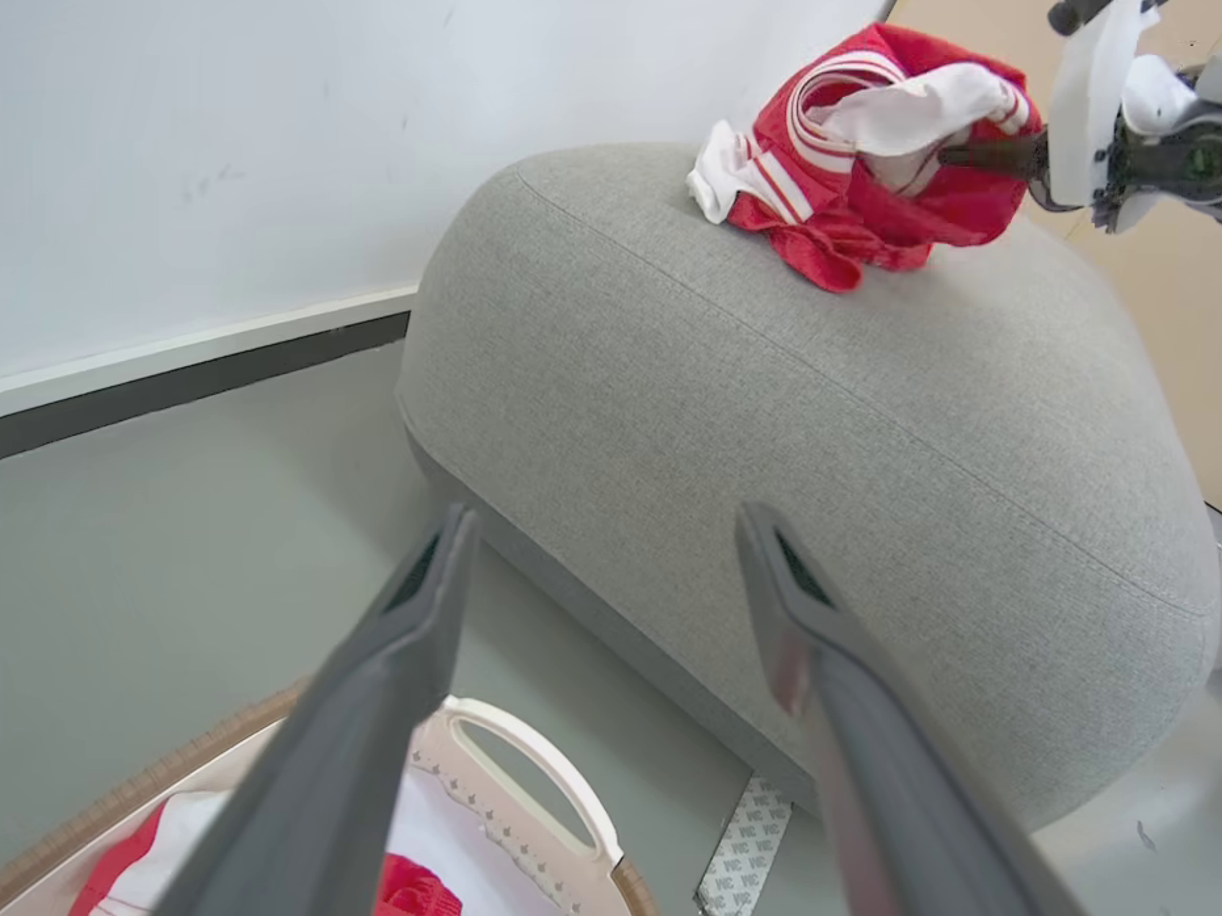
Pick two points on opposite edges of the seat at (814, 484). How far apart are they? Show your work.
Actual span ≈ 55.6 cm
Opposite edges: (396, 393), (1221, 574)
Span in the image = sqrt((1221 - 396)^2 + (574 - 393)^2) = 845 px
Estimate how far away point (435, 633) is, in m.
0.085
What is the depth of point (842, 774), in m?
0.069
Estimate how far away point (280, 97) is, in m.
0.502
